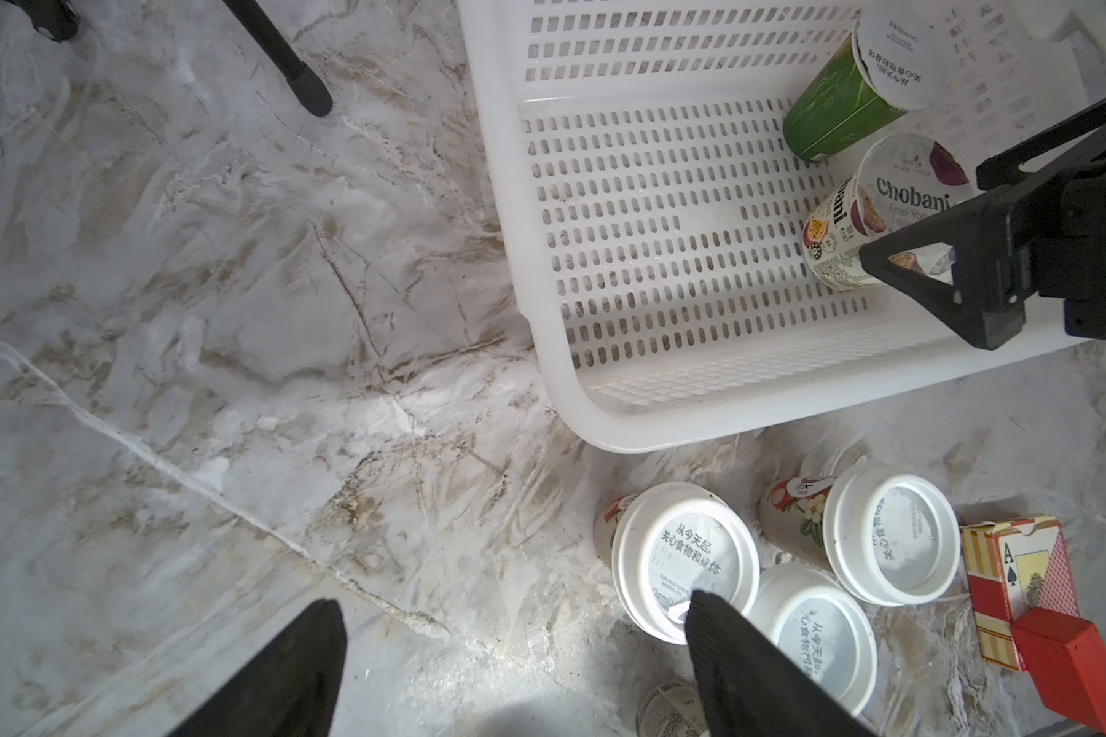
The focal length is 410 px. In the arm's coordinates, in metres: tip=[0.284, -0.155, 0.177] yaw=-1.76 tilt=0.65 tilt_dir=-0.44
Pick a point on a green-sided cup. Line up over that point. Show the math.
Green-sided cup: pixel (841, 110)
Going straight down, the gripper lands at: (468, 514)
Offset right in the image: about 0.229 m
Offset up in the image: about 0.238 m
Image right, in the arm's axes = (cos(yaw), sin(yaw)) = (cos(-1.76), sin(-1.76)) = (-0.188, -0.982)
Image up, in the arm's axes = (-sin(yaw), cos(yaw)) = (0.982, -0.188)
Move = offset right * image right + offset up * image up = 0.229 * (-0.188, -0.982) + 0.238 * (0.982, -0.188) = (0.191, -0.270) m
New position = tip + move = (0.284, -0.155) + (0.191, -0.270) = (0.475, -0.425) m
Distance to move = sqrt(0.191^2 + (-0.270)^2) = 0.331 m
Lined up before the move (within 0.02 m)? 0.331 >= 0.02, so no
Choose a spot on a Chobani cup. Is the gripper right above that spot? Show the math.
Chobani cup: pixel (872, 211)
Going straight down, the gripper lands at: (468, 514)
Offset right in the image: about 0.237 m
Offset up in the image: about 0.171 m
Image right, in the arm's axes = (cos(yaw), sin(yaw)) = (cos(-1.76), sin(-1.76)) = (-0.188, -0.982)
Image up, in the arm's axes = (-sin(yaw), cos(yaw)) = (0.982, -0.188)
Move = offset right * image right + offset up * image up = 0.237 * (-0.188, -0.982) + 0.171 * (0.982, -0.188) = (0.123, -0.265) m
New position = tip + move = (0.284, -0.155) + (0.123, -0.265) = (0.407, -0.420) m
Distance to move = sqrt(0.123^2 + (-0.265)^2) = 0.292 m
Lined up (within 0.02 m)? 0.292 >= 0.02, so no
